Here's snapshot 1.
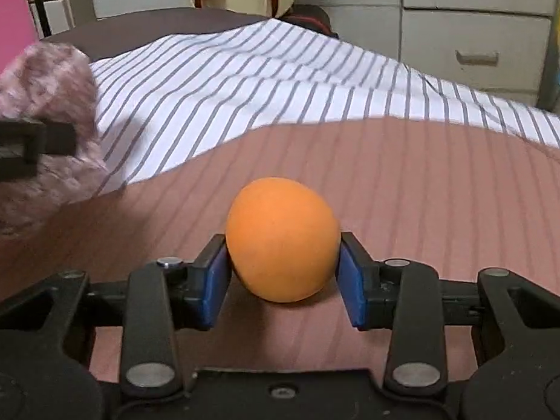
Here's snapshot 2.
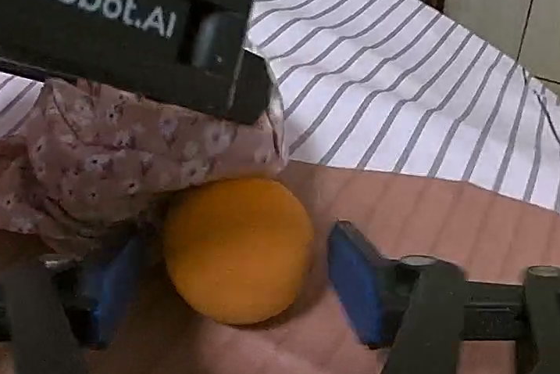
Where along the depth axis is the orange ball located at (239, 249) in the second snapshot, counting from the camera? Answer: ~5.5 inches
